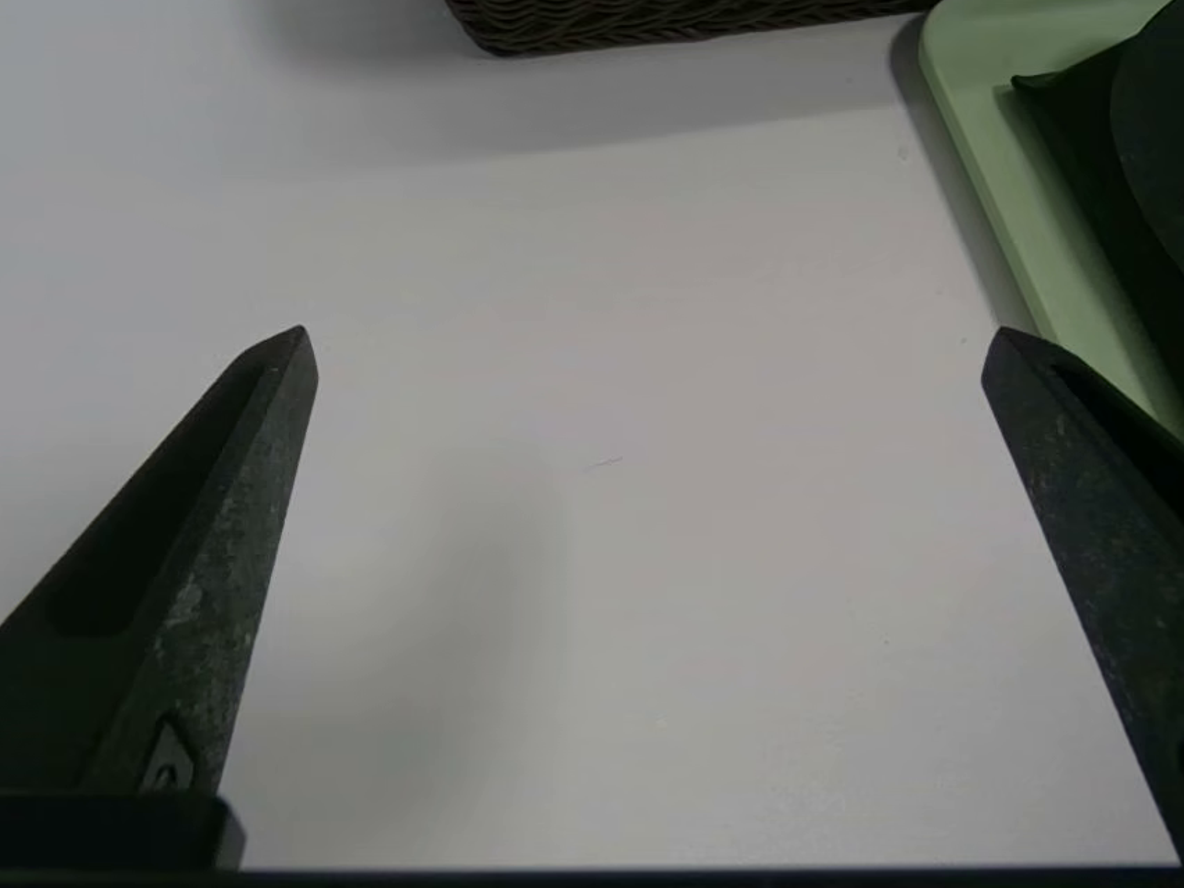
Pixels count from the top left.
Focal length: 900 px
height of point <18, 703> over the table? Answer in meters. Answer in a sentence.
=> Measured up from the table, point <18, 703> is at 0.195 meters.
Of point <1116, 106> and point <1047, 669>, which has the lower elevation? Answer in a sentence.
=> The one that's lower is point <1047, 669>.
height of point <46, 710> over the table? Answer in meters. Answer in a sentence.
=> Point <46, 710> is 0.195 meters above the table.
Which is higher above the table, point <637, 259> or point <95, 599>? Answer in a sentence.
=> Of point <637, 259> and point <95, 599>, point <95, 599> is higher.
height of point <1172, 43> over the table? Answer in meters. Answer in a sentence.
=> Relative to the table, the height of point <1172, 43> is 0.040 meters.
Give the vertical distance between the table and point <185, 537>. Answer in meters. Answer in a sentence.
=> Relative to the table, the height of point <185, 537> is 0.185 meters.
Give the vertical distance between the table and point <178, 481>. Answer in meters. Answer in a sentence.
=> Measured up from the table, point <178, 481> is at 0.181 meters.
